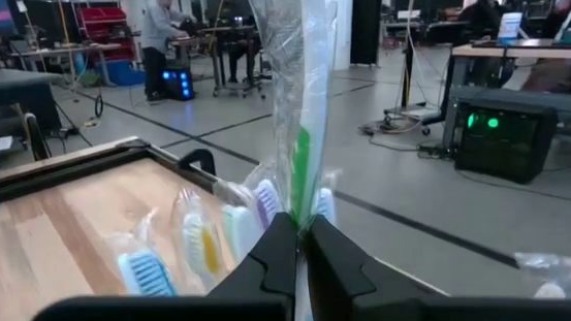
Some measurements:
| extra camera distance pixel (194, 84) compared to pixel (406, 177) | 3.08 m |
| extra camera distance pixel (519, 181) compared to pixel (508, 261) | 0.74 m |
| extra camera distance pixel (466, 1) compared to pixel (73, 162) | 2.29 m |
